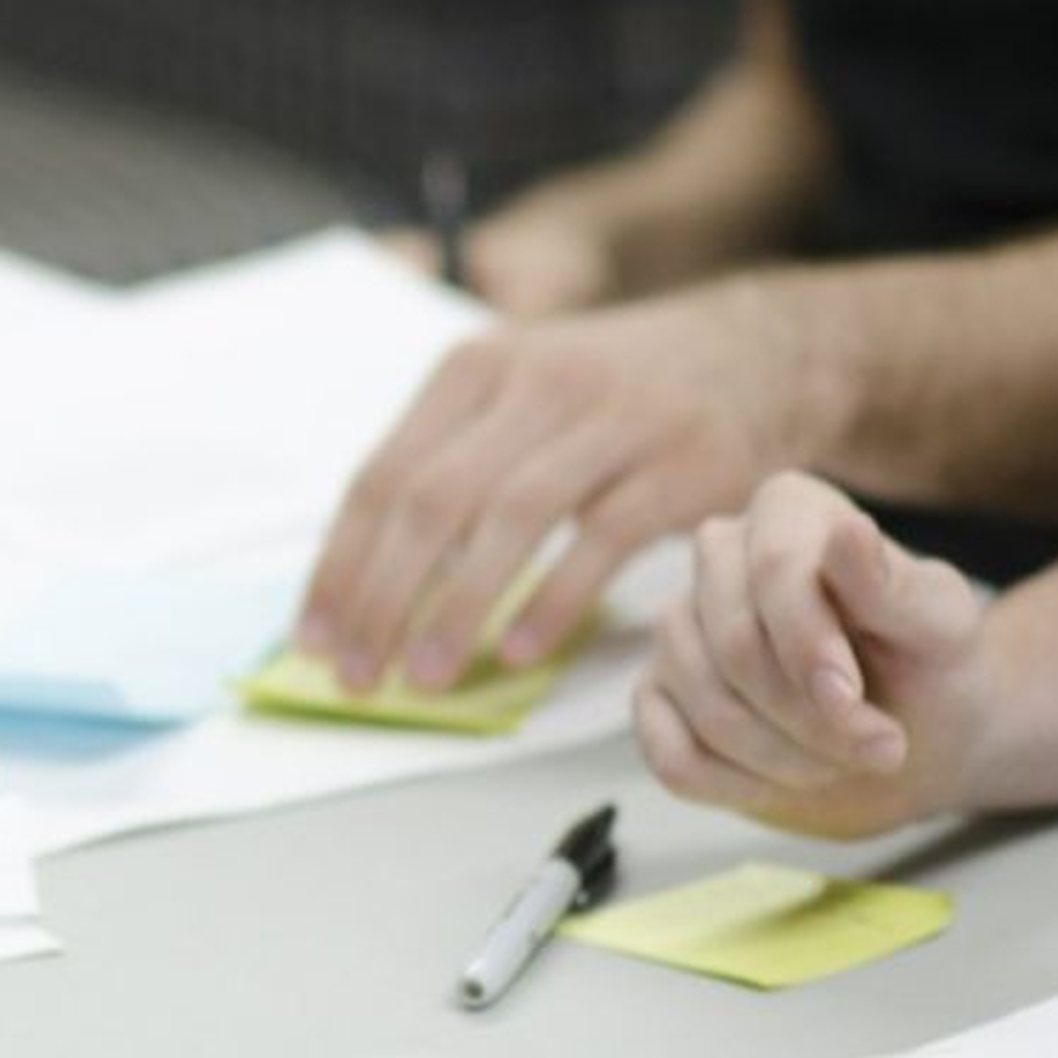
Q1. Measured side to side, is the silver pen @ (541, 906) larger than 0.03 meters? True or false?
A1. false

